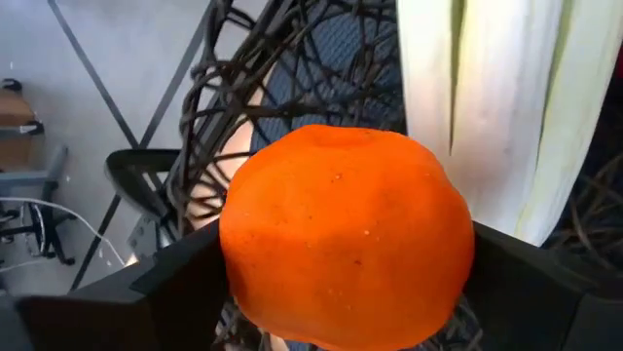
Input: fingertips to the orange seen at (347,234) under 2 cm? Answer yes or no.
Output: No.
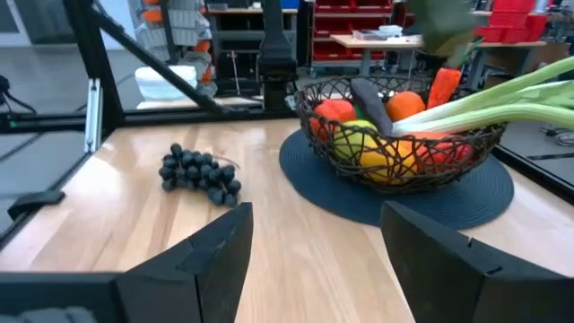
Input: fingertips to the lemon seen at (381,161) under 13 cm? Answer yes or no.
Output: No.
